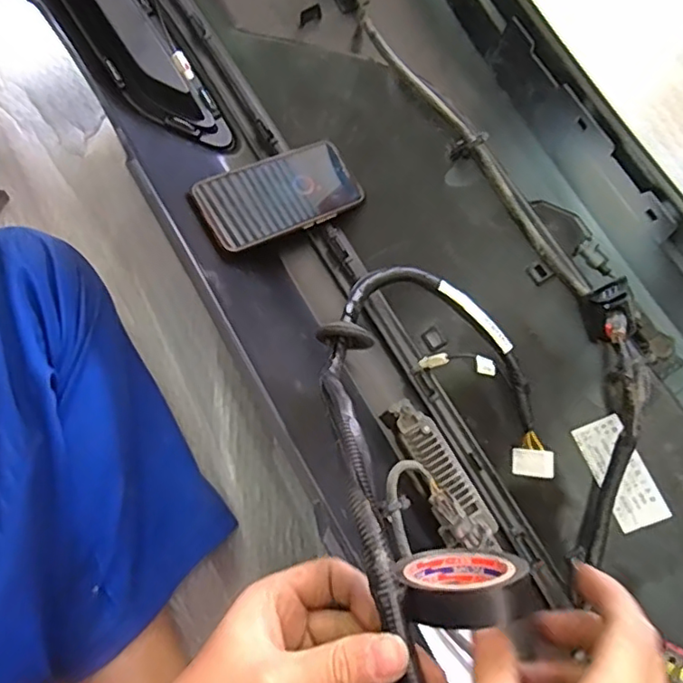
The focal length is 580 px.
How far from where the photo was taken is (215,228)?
19.79 inches

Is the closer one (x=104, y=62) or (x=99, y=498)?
(x=99, y=498)

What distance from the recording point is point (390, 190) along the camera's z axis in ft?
1.91

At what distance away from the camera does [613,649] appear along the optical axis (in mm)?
256

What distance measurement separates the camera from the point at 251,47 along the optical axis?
60.2cm

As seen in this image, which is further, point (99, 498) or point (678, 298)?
point (678, 298)

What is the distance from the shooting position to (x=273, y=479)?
52.4cm

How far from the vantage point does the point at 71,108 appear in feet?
2.06

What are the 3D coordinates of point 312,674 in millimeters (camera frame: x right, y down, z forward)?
(-13, 142, 262)

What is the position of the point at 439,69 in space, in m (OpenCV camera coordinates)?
(0.111, -0.313, 0.653)

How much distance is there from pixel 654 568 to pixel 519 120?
44.0cm

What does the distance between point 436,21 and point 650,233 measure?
33.4cm

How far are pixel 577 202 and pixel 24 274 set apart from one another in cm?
49.8

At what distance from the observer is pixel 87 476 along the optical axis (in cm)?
42.7

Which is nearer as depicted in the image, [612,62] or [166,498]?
[166,498]

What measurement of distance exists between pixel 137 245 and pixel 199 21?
24.8cm

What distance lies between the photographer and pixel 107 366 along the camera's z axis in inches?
18.16

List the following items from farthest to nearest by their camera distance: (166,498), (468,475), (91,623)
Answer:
(468,475) > (166,498) > (91,623)

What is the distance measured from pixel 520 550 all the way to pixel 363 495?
0.908 feet

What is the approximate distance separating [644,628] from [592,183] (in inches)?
16.37

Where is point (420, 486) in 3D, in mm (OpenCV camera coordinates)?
(62, 115, 482)

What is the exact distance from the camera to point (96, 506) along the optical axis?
429 mm

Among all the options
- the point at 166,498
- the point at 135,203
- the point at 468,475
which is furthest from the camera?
the point at 135,203
